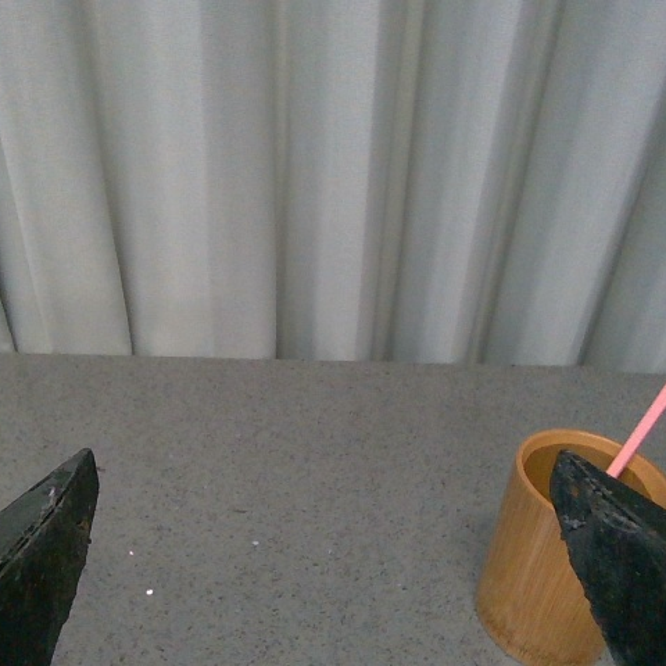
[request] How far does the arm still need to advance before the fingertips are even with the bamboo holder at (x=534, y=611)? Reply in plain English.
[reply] I'd say 12.3cm.
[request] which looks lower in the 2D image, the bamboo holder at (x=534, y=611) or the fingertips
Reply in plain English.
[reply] The bamboo holder at (x=534, y=611) is lower in the 2D image.
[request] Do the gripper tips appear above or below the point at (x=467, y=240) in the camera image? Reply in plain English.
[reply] In the camera image, the gripper tips are below the point at (x=467, y=240).
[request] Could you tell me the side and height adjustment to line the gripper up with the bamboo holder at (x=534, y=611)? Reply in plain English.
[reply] Move 14.8cm right and 22.9cm down to align with the bamboo holder at (x=534, y=611).
